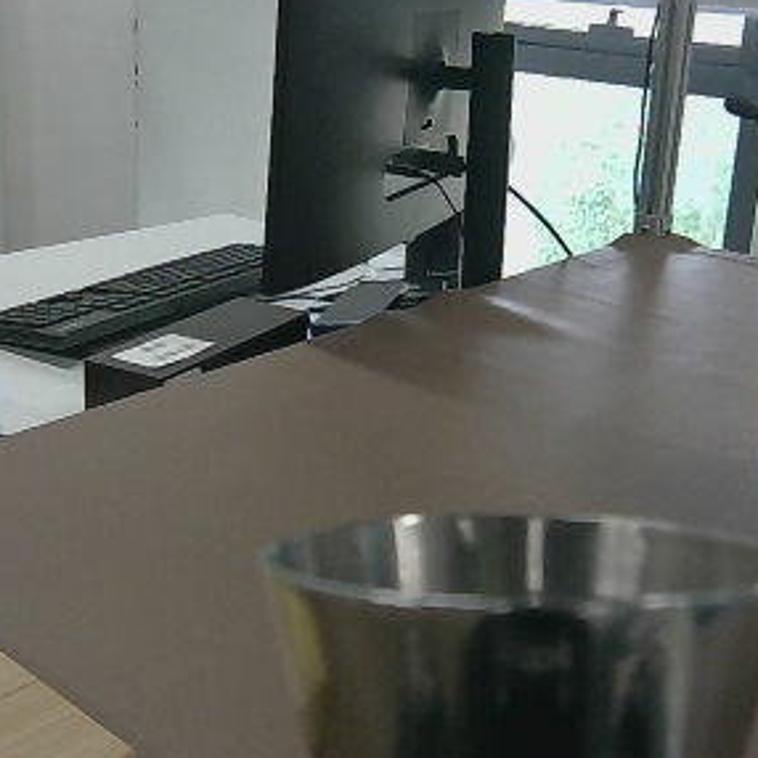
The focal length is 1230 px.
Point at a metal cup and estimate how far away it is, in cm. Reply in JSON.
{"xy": [526, 690], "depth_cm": 16.4}
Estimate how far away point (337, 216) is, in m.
1.048
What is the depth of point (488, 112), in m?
1.138
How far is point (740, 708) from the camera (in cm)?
18.0
